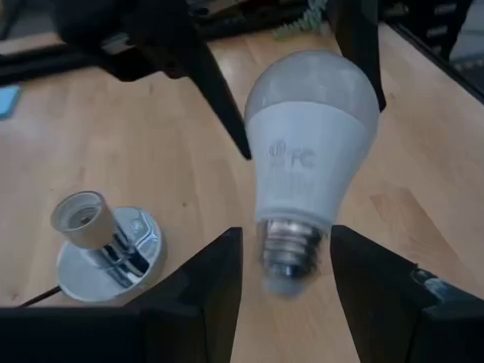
Operator: By how much, and which way, is the silver socket at <106, 247> off to the side of the gripper?
Robot: left: 13.7 centimetres
Operator: By how much, and which way, is the lightbulb at <312, 120> off to the side of the gripper?
Robot: right: 1.0 centimetres
Operator: How far should the end effector advance along its axis to be level with the lightbulb at <312, 120>?
Robot: roughly 2.4 centimetres
Operator: How far should the end effector advance along its axis to be level with the silver socket at <106, 247>?
Robot: roughly 14.1 centimetres
Operator: How should the TCP move vertically in its camera image, up or down, to point straight at the lightbulb at <312, 120>?
Robot: up
